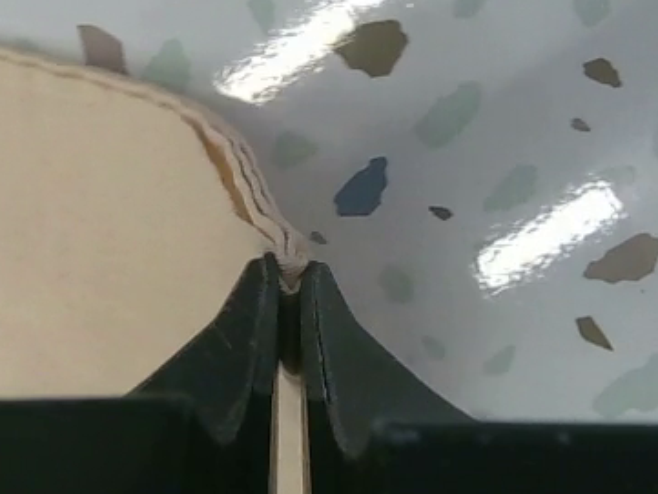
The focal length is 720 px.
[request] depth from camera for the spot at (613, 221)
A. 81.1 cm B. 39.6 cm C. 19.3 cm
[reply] C
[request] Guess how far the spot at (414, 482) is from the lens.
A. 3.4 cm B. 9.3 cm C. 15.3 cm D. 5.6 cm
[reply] A
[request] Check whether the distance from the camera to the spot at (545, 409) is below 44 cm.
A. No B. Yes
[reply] B
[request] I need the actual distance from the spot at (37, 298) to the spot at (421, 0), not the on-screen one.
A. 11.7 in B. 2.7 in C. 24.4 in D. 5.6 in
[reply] D
